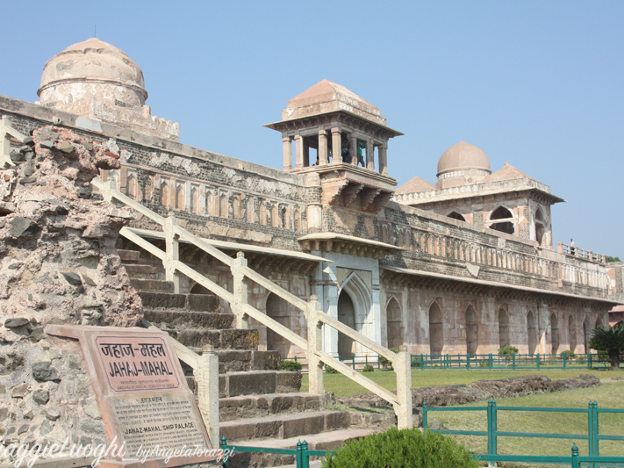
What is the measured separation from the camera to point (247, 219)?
2175 cm

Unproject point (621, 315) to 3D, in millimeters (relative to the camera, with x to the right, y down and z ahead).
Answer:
(23321, 6144, 58418)

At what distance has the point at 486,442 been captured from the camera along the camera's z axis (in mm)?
9924

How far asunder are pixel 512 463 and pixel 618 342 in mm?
15594

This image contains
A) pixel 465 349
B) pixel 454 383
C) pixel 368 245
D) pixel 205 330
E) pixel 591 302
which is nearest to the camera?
pixel 205 330

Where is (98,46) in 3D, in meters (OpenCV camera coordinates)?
(-7.27, -6.38, 26.58)

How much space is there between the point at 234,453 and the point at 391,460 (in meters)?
1.59

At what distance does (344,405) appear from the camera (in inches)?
361

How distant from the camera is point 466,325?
34427 mm

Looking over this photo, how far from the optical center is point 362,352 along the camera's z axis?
26.2 m

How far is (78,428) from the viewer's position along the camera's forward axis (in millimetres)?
5377

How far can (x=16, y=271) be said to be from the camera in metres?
5.97

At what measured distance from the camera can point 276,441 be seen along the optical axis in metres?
7.17

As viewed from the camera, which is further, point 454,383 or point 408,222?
point 408,222

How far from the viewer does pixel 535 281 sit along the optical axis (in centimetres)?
4071

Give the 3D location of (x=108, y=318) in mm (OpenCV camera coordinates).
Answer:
(-1613, 668, 6174)

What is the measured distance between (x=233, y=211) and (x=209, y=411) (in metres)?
15.6

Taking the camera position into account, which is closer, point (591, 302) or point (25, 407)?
point (25, 407)

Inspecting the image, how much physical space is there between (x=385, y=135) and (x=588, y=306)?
2470 cm

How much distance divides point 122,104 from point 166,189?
7.52m

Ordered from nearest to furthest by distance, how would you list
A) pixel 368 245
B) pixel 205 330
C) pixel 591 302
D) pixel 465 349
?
pixel 205 330 < pixel 368 245 < pixel 465 349 < pixel 591 302

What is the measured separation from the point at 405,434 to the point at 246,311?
3865 millimetres

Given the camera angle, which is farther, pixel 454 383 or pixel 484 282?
pixel 484 282
